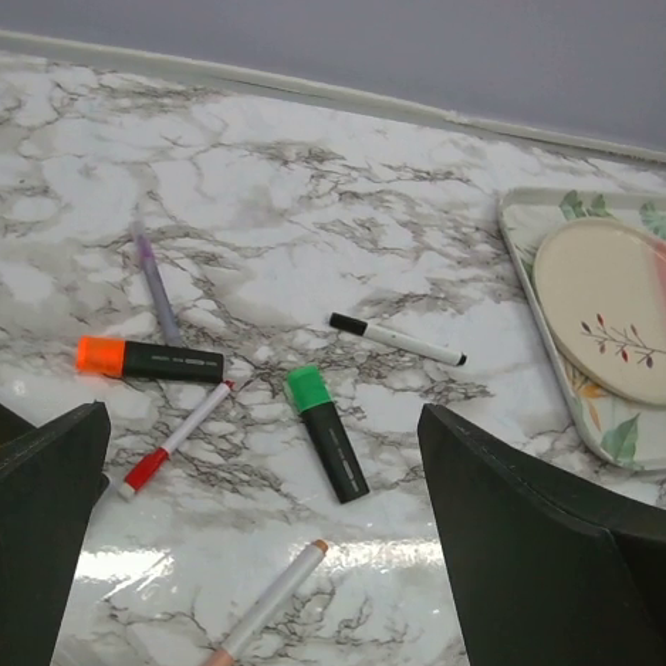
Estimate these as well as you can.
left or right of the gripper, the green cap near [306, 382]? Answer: right
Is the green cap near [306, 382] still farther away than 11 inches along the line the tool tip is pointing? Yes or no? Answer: no
